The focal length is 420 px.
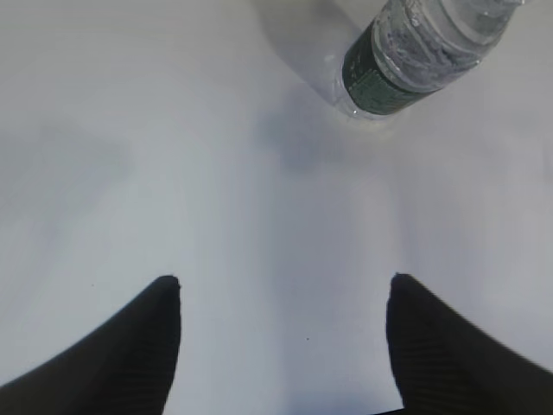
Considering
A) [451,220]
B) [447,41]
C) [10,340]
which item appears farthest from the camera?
[451,220]

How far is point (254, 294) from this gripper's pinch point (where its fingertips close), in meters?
0.195

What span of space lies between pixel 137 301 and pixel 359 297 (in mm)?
249

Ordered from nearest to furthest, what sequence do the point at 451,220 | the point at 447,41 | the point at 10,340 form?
the point at 447,41 → the point at 10,340 → the point at 451,220

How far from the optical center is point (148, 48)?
1.010 ft

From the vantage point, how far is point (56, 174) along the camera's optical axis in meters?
0.292

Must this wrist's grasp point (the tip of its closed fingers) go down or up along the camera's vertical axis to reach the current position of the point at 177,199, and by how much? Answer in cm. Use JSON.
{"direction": "up", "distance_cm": 2.8}

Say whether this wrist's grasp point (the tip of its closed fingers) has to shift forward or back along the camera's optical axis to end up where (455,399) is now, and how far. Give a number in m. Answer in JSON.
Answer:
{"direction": "back", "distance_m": 0.040}

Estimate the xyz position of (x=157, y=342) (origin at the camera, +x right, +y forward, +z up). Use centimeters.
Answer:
(-2.7, 9.8, -3.4)

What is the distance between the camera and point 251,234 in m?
0.313

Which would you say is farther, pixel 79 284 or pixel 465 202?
pixel 465 202

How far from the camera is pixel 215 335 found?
30.4 cm

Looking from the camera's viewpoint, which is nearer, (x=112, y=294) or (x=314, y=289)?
(x=112, y=294)

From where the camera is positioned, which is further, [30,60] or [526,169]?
[526,169]

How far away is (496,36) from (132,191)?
0.241 m

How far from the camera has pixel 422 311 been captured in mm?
96

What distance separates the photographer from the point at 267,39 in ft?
1.061

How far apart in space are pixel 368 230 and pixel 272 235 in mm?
75

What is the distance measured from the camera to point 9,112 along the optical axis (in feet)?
0.950

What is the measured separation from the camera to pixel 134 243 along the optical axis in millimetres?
298

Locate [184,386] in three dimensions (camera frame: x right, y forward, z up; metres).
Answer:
(-0.064, 0.298, -0.134)

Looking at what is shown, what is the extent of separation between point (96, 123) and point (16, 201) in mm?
74

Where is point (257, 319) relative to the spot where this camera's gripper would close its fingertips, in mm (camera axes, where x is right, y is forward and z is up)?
(-17, 189, -60)

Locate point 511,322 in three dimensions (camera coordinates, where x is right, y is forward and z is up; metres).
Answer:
(0.188, 0.344, -0.103)

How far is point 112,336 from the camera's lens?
0.085m

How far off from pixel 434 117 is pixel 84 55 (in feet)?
0.876

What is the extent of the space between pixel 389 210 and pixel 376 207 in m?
0.011
